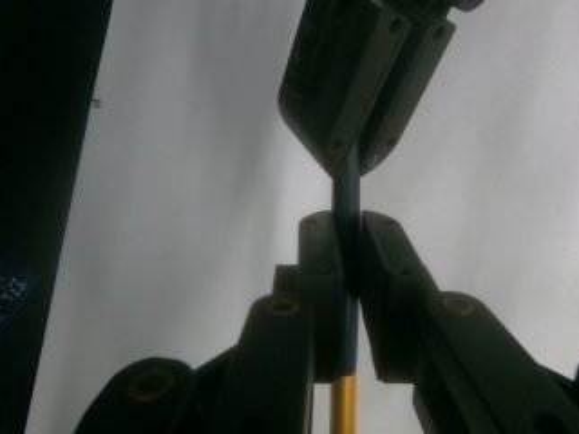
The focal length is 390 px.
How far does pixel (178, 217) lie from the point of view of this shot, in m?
0.155 m.
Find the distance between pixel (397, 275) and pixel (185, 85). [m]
0.118 m.
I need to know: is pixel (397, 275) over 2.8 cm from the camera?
Yes.
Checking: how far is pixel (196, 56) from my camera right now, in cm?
15.1 cm.
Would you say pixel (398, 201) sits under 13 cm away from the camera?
No.
